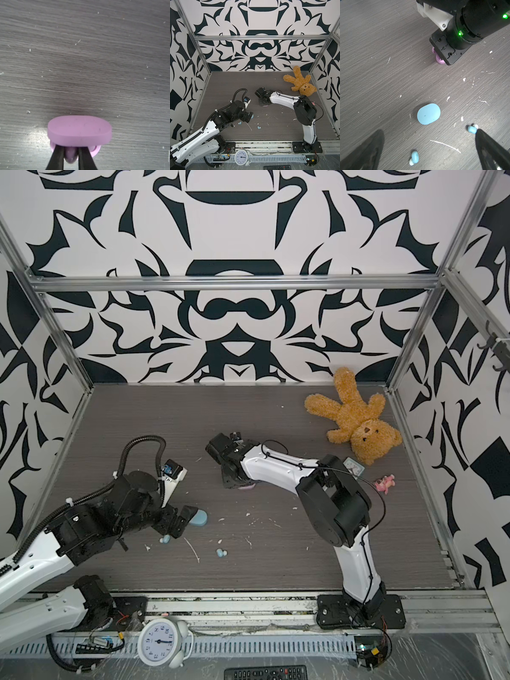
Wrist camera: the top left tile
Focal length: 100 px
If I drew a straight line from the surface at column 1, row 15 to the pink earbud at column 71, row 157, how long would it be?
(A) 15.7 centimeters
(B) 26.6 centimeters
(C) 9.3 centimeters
A
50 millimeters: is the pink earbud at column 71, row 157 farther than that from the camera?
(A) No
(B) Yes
B
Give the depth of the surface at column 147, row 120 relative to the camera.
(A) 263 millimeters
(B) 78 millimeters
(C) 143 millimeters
C
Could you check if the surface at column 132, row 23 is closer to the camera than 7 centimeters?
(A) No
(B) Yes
A
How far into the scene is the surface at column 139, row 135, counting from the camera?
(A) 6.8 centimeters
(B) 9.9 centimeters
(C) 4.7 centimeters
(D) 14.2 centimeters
D
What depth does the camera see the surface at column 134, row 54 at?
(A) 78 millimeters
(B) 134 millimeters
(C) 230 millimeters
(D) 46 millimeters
B
